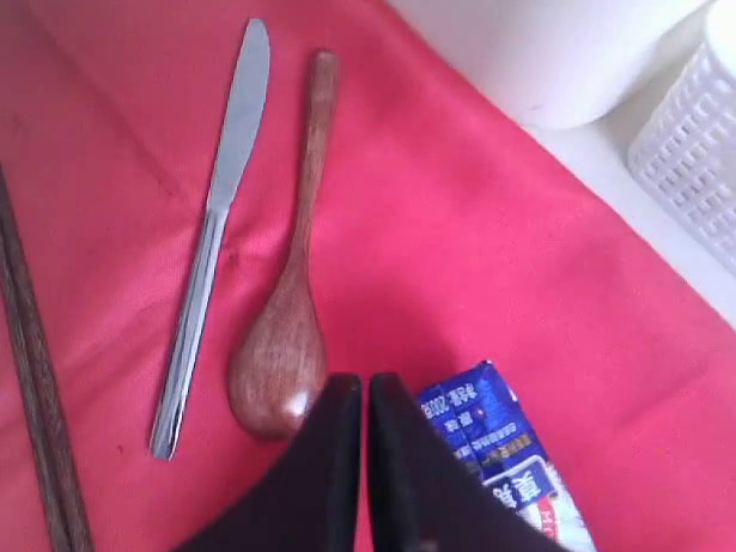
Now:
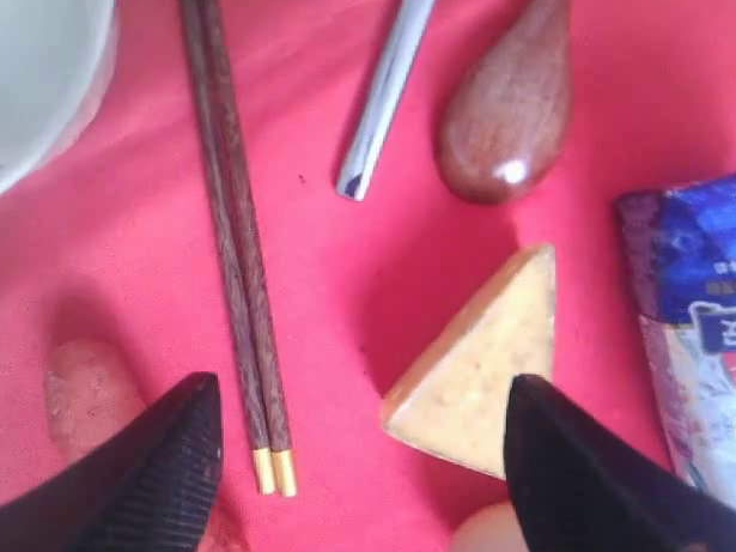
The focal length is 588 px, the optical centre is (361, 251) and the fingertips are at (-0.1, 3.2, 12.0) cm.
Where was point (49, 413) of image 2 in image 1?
out of view
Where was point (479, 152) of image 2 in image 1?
[258, 399]
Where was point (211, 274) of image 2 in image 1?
out of view
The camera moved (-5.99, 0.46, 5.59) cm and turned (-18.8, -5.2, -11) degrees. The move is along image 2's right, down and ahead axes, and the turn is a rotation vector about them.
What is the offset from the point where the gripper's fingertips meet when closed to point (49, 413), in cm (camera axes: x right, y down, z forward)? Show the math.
Match in image 1: out of view, so can't triangulate
Depth by eye ≈ 18.6 cm
Right of the camera ≈ -9.7 cm
Down from the camera ≈ 5.1 cm
Offset = (right, down, depth) - fingertips = (-9.7, 5.1, 18.6) - (-0.1, 3.2, 12.0) = (-9.6, 1.9, 6.6) cm
Between the fingers? no
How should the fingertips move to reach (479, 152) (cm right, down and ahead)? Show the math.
Match in image 1: (258, 399)
Lens distortion: small
With the camera's turn undone = (258, 399) rotated by (18.8, 5.2, 11) degrees = (307, 187)
Parallax in x = 307 - 479 = -172 px
Pixels from centre = 307 - 361 = -54 px
Depth = (focal length · move right - pixels from centre · move ahead) / parallax = (588 · (-5.99) - (-54) · 5.59) / (-172) = (-3522.12 - (-301.86)) / (-172) = -3220.26 / (-172) = 18.7 cm
Right of the camera = (x - centre x) · depth / focal length = (479 - 361) · 18.7 / 588 = 3.8 cm
Down from the camera = (y - centre y) · depth / focal length = (152 - 251) · 18.7 / 588 = -3.1 cm
Offset = (right, down, depth) - fingertips = (3.8, -3.1, 18.7) - (-0.1, 3.2, 12.0) = (3.9, -6.3, 6.7) cm
Between the fingers? no
